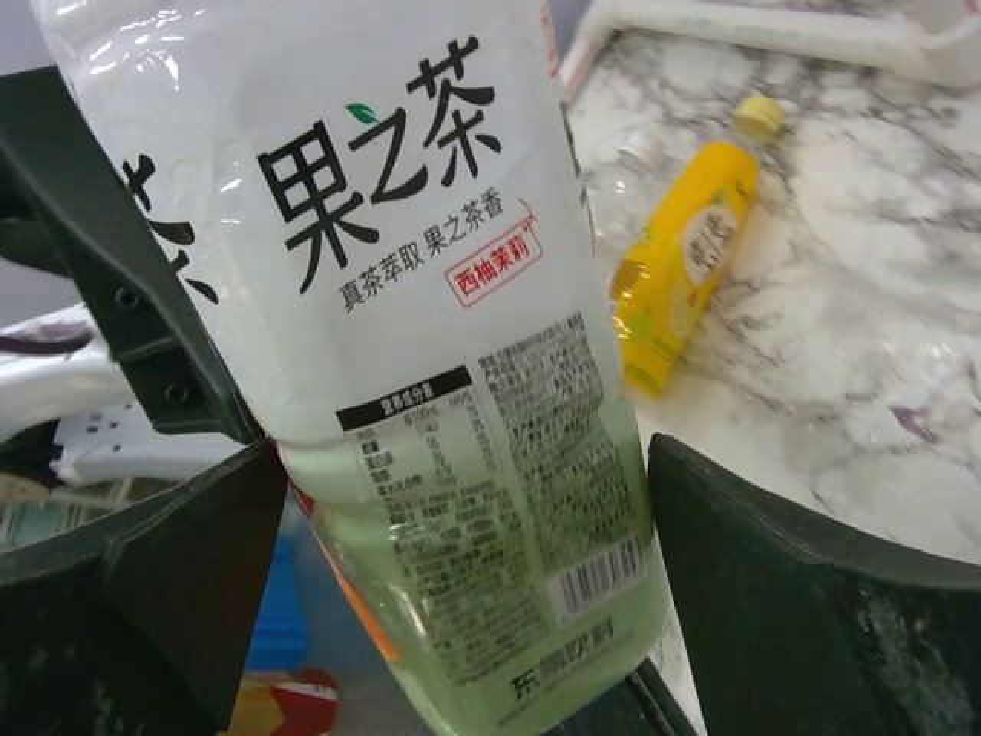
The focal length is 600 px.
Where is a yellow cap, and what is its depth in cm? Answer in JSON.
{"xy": [757, 118], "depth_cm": 39.9}
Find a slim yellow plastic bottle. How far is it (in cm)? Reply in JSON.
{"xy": [662, 287], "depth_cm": 37.5}
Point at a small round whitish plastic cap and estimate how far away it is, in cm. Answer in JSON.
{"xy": [646, 146], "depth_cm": 51.7}
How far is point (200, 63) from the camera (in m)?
0.084
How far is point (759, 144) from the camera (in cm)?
42.7
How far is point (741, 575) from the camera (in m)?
0.091
